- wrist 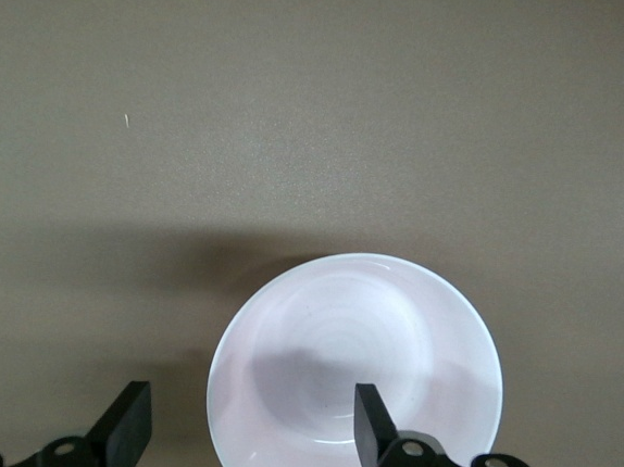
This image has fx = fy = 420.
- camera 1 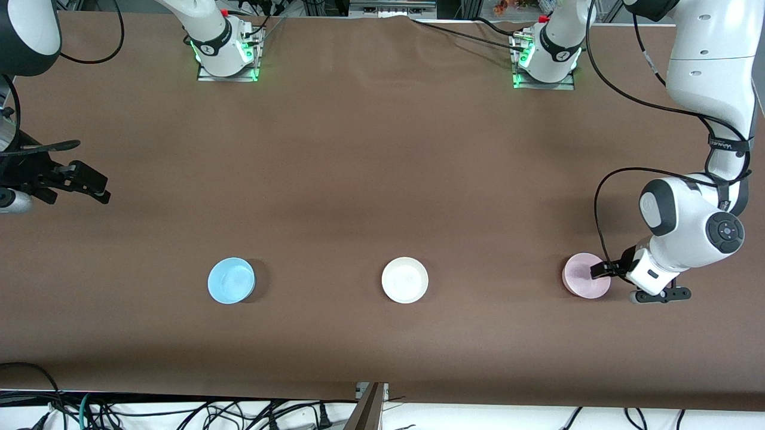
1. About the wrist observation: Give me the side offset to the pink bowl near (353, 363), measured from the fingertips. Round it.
0.05 m to the right
